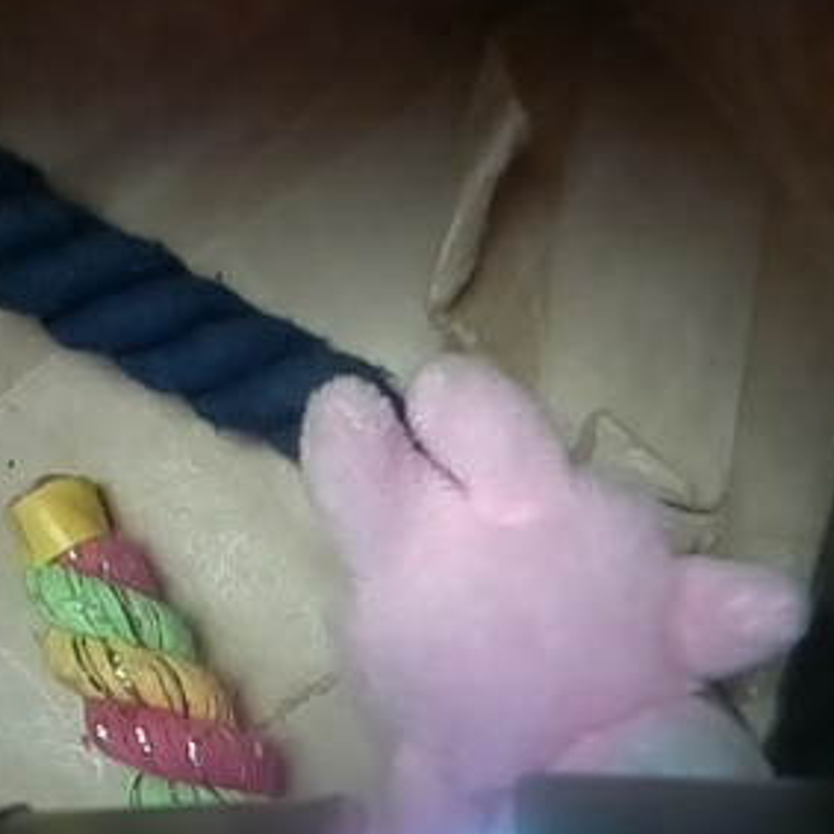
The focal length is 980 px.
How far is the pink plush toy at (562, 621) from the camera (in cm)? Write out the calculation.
Actual span ≈ 5.1 cm
Edges: (352, 665), (782, 577)
Span in pixels = √((782 − 352)² + (665 − 577)²) = 439 px
Distance from the camera = focal length × actual span / span in pixels = 980 × 5.1 / 439 = 11.4 cm
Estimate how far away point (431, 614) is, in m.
0.108
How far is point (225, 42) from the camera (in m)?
0.139
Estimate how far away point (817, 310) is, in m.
0.132
